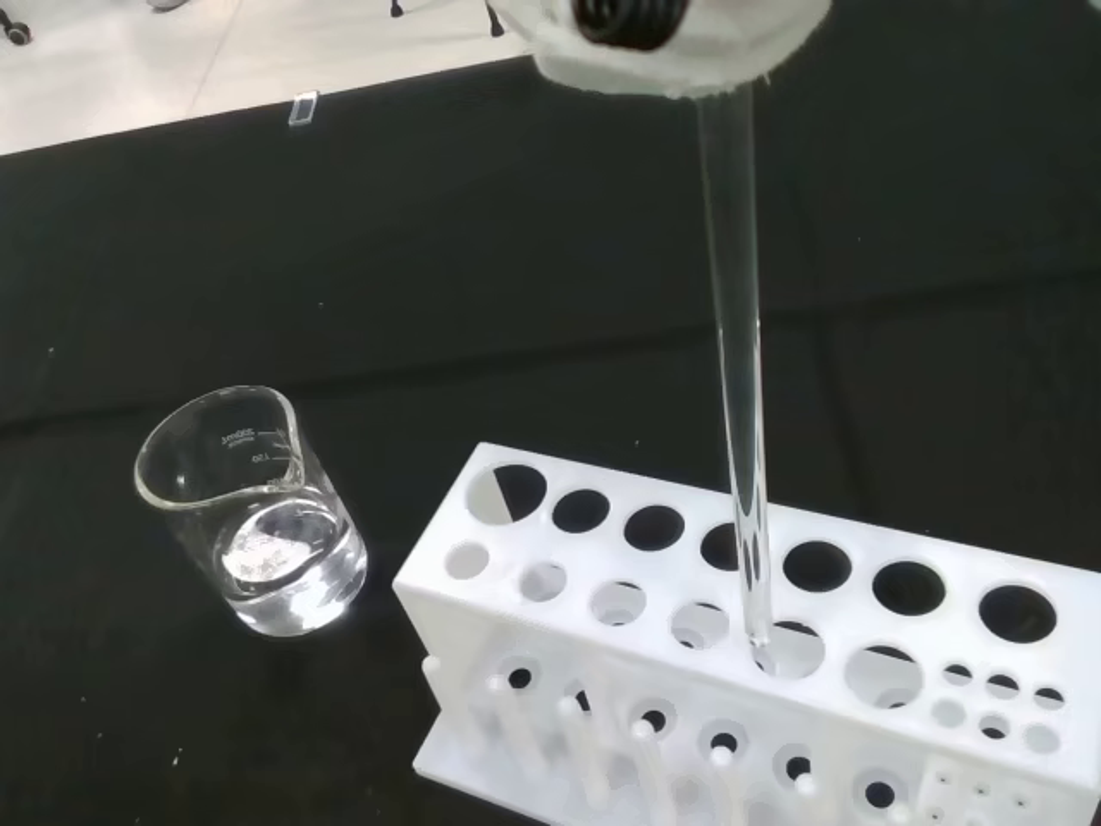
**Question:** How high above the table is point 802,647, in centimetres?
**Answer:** 7.7

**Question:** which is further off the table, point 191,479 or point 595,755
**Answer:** point 191,479

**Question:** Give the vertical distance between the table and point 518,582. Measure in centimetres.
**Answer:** 8.8

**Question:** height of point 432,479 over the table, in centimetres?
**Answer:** 0.0

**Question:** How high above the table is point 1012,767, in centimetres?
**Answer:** 8.7

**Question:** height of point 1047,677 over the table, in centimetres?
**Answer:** 8.8

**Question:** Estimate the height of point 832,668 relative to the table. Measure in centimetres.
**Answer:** 8.9

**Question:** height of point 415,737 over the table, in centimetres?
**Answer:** 0.0

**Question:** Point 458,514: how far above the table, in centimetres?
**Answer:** 8.8

